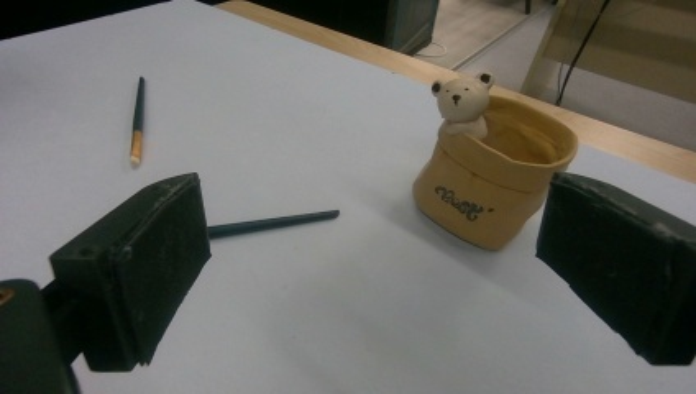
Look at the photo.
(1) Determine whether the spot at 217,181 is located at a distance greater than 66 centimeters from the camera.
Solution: no
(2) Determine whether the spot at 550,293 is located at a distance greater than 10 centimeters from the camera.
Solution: yes
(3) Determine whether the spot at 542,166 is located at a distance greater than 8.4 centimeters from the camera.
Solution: yes
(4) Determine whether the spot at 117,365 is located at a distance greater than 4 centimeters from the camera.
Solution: yes
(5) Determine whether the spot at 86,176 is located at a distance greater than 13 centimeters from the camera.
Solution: yes
